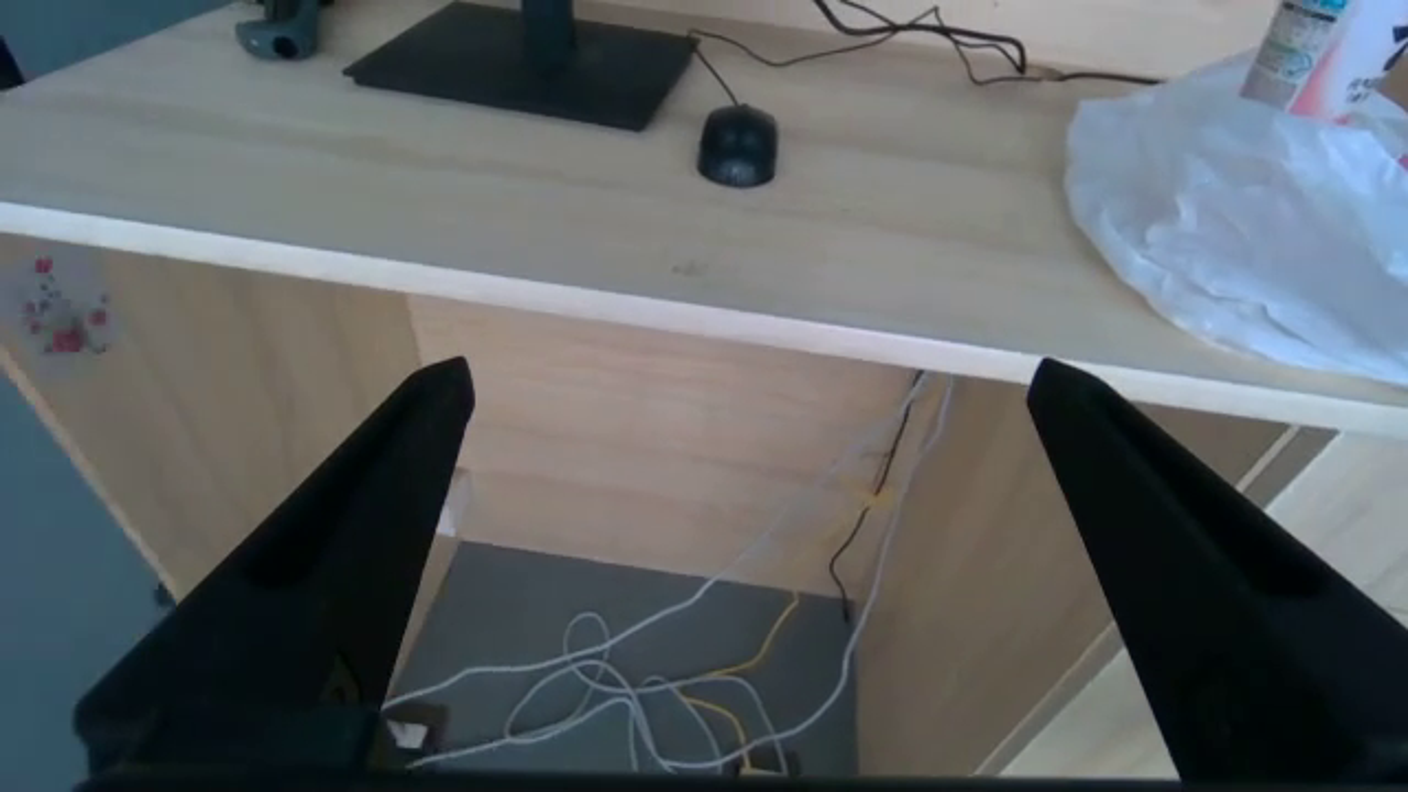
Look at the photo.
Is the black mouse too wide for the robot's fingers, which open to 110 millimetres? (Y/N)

N.

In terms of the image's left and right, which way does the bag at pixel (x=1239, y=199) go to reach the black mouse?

left

